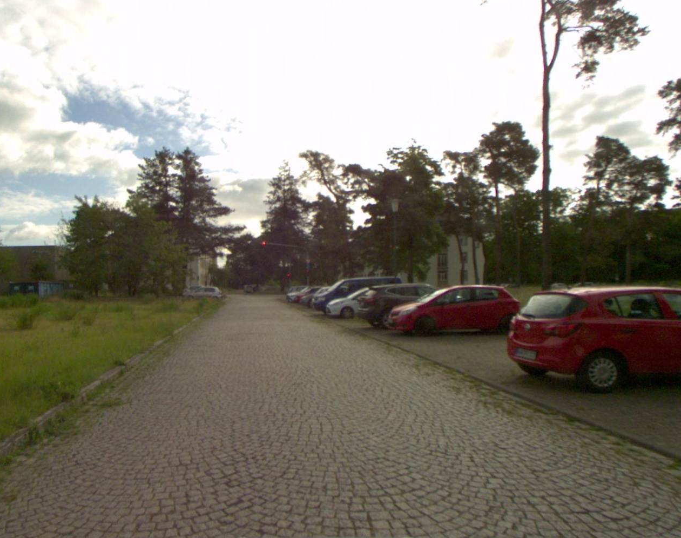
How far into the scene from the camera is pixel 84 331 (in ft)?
52.4

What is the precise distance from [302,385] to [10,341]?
10.3 meters

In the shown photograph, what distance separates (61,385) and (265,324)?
47.4 ft

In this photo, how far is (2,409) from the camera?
5138 millimetres

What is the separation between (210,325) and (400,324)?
8.45m

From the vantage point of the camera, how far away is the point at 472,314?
1535cm

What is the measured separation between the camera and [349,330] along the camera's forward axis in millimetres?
18896

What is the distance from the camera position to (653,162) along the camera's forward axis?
74.2 metres

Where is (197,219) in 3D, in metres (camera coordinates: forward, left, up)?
(69.89, 21.35, 7.32)

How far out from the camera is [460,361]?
1161cm

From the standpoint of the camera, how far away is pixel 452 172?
3157 inches

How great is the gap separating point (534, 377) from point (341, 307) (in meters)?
16.2

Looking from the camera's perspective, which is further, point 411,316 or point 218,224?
point 218,224

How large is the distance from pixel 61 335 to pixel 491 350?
1277 centimetres

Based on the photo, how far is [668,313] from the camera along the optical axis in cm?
796

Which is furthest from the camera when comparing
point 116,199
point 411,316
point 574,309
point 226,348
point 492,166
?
point 492,166

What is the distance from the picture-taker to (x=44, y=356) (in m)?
9.52

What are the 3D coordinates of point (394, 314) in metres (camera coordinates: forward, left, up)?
(15.71, -1.49, -1.43)

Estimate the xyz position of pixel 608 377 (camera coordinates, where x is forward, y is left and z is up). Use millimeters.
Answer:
(7544, -3530, -1512)

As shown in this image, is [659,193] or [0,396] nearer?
[0,396]

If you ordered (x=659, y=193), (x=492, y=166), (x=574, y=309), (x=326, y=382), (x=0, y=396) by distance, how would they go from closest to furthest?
(x=0, y=396) → (x=574, y=309) → (x=326, y=382) → (x=492, y=166) → (x=659, y=193)

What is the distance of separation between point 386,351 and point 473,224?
221 feet

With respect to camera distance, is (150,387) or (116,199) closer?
(150,387)
